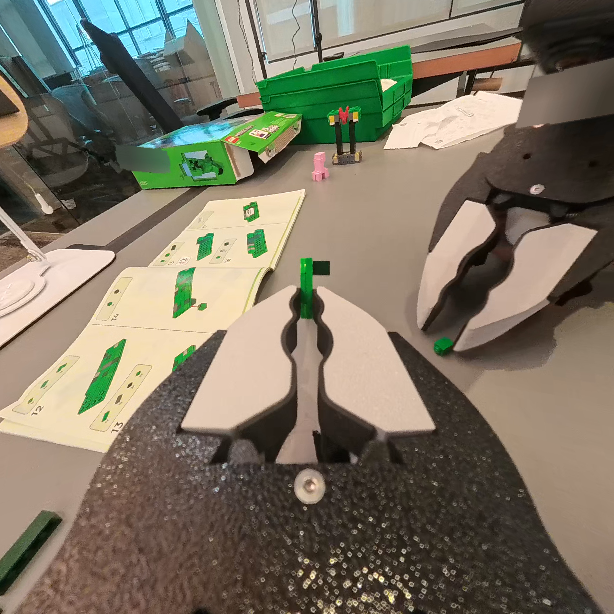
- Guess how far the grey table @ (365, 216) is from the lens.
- 13.1 inches
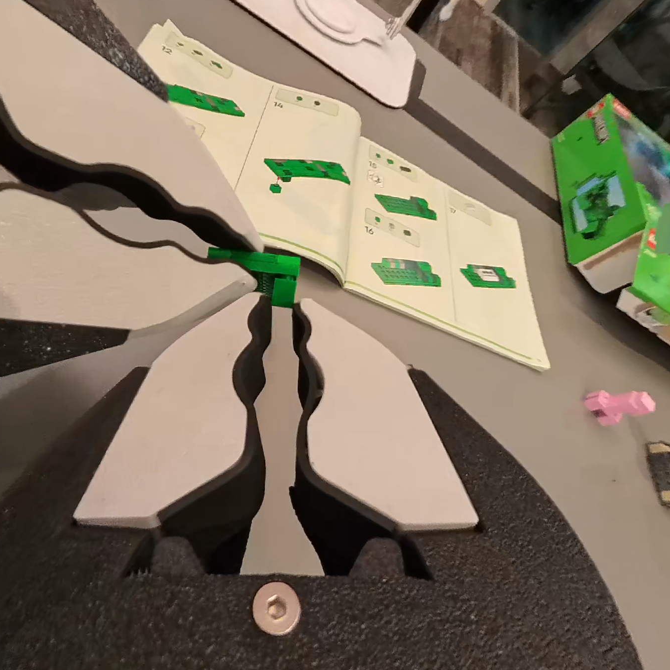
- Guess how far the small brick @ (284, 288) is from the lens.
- 5.4 inches
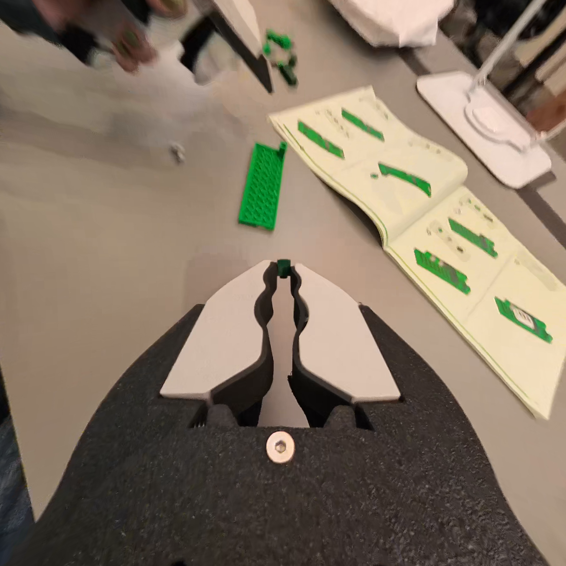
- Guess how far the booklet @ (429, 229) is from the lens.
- 10.3 inches
